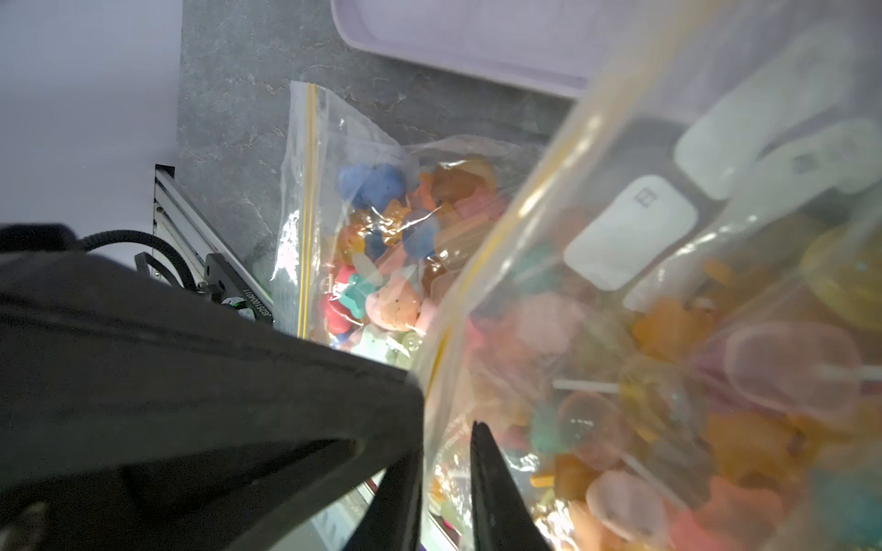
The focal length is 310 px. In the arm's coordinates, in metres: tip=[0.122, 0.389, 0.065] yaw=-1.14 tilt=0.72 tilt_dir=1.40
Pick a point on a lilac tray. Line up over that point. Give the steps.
Lilac tray: at (537, 44)
Where the gripper would land: (489, 404)
Offset right in the picture ≈ 0.007 m
Offset up in the picture ≈ 0.130 m
Picture right, in the arm's axes = (cos(yaw), sin(yaw)) = (cos(-1.14), sin(-1.14)) = (0.418, -0.909)
Picture up, in the arm's axes = (-sin(yaw), cos(yaw)) = (0.909, 0.418)
Move = offset right · picture right + offset up · picture up = 0.007 · (0.418, -0.909) + 0.130 · (0.909, 0.418) = (0.121, 0.048) m
New position = tip + move = (0.122, 0.389) + (0.121, 0.048) = (0.243, 0.437) m
Length of the move = √(0.121² + 0.048²) = 0.130 m
Lined up before moving (within 0.02 m)? 0.130 ≥ 0.02, so no
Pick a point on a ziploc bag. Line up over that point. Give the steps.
Ziploc bag: at (390, 213)
Where the gripper would land: (489, 404)
Offset right in the picture ≈ -0.058 m
Offset up in the picture ≈ 0.072 m
Picture right, in the arm's axes = (cos(yaw), sin(yaw)) = (cos(-1.14), sin(-1.14)) = (0.418, -0.909)
Picture up, in the arm's axes = (-sin(yaw), cos(yaw)) = (0.909, 0.418)
Move = offset right · picture right + offset up · picture up = -0.058 · (0.418, -0.909) + 0.072 · (0.909, 0.418) = (0.041, 0.083) m
New position = tip + move = (0.122, 0.389) + (0.041, 0.083) = (0.163, 0.472) m
Length of the move = √(0.041² + 0.083²) = 0.093 m
Lined up before moving (within 0.02 m)? 0.093 ≥ 0.02, so no
